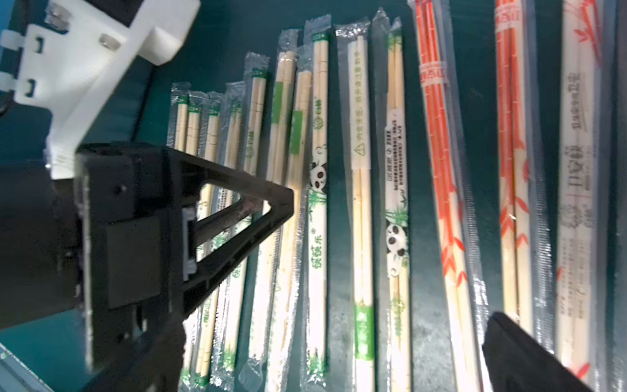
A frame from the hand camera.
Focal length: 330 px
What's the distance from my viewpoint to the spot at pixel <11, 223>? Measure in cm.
11.6 centimeters
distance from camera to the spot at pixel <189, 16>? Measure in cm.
14.5 centimeters
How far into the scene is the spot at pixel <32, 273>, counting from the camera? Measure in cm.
12.4 centimeters
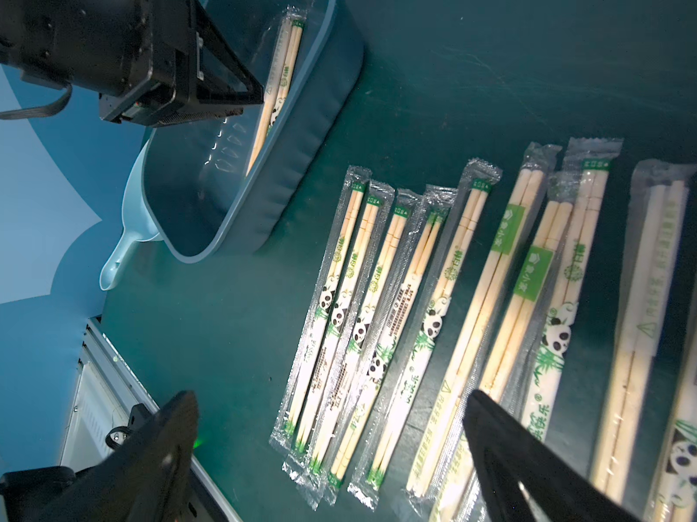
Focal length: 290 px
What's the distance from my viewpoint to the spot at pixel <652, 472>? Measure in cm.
15.1 centimeters
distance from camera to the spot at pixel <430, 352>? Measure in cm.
20.1 centimeters
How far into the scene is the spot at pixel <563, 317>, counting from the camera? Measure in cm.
16.8 centimeters
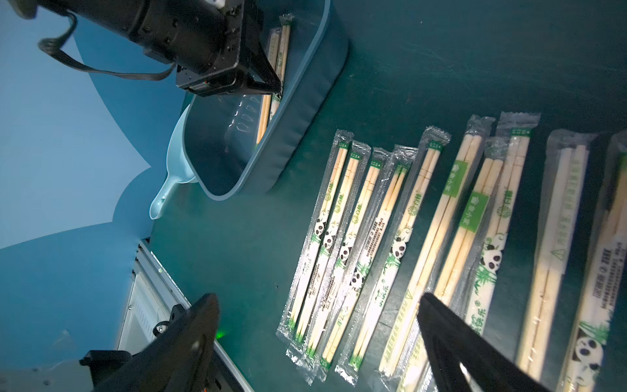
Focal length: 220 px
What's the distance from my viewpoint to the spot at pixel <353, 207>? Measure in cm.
22.6 centimeters
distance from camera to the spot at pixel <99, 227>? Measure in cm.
45.3 centimeters
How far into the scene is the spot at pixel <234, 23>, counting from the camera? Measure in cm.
18.5 centimeters
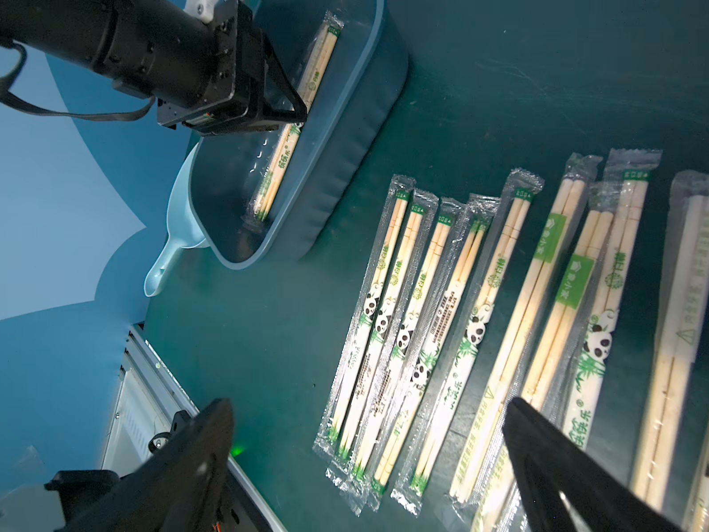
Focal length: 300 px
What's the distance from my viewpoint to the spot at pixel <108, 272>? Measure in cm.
48.1 centimeters
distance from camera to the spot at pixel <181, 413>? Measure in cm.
39.8 centimeters
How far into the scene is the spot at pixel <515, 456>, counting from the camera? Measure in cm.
9.1 centimeters
